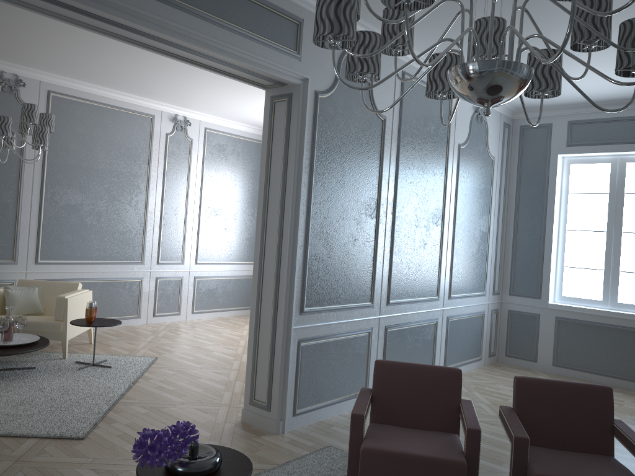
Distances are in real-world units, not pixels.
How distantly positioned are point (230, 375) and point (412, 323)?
1.61 metres

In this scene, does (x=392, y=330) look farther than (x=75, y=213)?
No

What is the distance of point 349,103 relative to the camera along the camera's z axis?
3.81 m

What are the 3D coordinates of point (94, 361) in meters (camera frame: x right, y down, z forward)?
(-1.96, 1.17, 4.84)

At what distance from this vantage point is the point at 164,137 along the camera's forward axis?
689 cm

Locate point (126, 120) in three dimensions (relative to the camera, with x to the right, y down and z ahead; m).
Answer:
(-2.26, -1.27, 6.49)

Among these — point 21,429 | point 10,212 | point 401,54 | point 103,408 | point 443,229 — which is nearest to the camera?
point 401,54

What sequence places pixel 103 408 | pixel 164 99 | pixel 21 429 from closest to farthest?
pixel 21 429
pixel 103 408
pixel 164 99

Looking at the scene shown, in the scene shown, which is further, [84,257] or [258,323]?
[84,257]

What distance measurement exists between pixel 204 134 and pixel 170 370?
361 centimetres

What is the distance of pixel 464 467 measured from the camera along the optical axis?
7.48 feet

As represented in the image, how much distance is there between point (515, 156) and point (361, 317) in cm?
304

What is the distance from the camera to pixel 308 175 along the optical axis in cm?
352

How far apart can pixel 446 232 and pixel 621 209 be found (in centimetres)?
191

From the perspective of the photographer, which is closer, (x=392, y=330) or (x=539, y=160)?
(x=392, y=330)

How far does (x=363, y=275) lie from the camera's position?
13.2 feet

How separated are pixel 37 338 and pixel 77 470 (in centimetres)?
203

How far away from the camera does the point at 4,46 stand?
16.2 feet

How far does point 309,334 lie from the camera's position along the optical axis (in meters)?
3.60

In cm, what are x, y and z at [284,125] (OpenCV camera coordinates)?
(-21, -66, 351)

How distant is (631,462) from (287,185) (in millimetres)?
2709

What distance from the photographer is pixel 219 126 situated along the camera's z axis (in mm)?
7542

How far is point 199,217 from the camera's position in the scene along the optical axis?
7.35m
